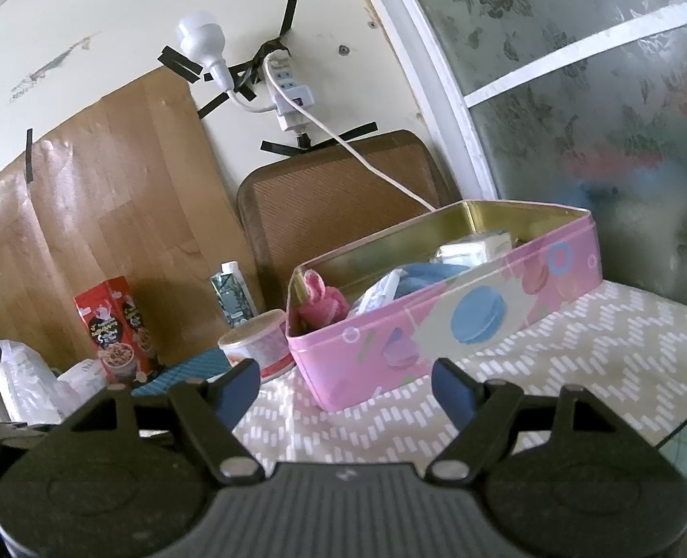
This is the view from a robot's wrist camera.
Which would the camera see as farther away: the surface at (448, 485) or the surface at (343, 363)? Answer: The surface at (343, 363)
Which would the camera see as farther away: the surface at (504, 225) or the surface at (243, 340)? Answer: The surface at (504, 225)
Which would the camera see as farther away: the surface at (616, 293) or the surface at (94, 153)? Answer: The surface at (94, 153)
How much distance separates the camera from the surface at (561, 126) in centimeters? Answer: 39.6 centimetres
